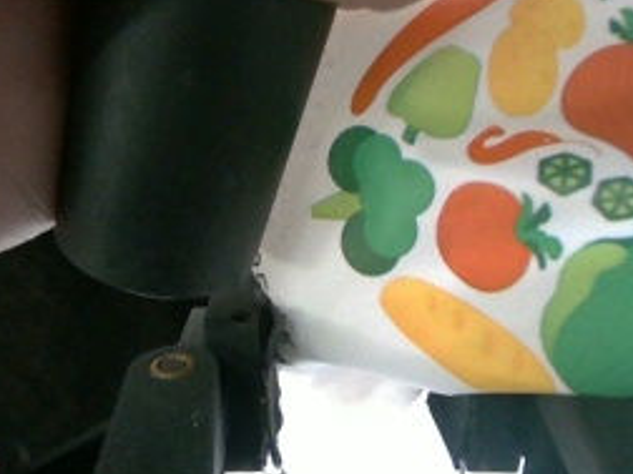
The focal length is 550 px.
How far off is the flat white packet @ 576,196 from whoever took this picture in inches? Roughly 2.7 in.
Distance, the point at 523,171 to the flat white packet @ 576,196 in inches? Roughly 0.3 in.
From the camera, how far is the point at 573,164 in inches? Roughly 2.7 in.
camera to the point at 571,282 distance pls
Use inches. Roughly 2.7 in.
